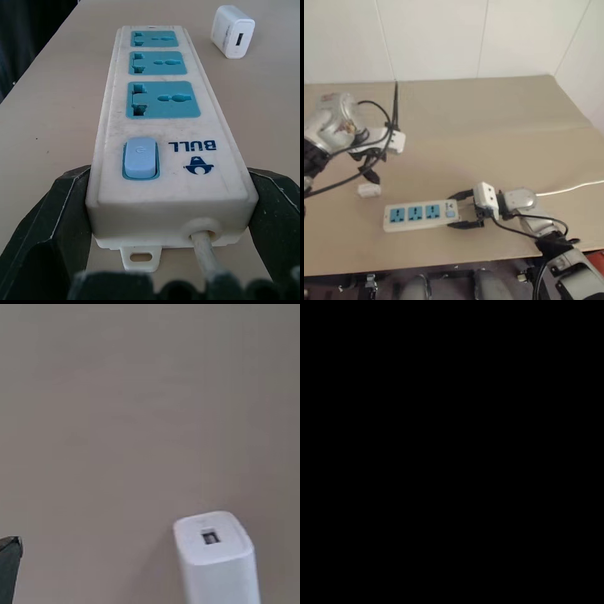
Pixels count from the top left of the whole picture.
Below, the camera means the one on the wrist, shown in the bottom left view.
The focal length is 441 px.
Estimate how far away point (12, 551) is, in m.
0.10
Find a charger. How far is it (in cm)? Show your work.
Location: (220, 594)
Edges: (187, 601), (259, 588)
Span in the image = √((259 − 187)² + (601 − 588)²) = 73 px
Real span ≈ 2.4 cm
Depth = focal length × real span / span in the image = 441 × 2.4 / 73 = 14.5 cm
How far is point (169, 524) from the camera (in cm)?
17.6
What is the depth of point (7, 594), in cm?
9.5
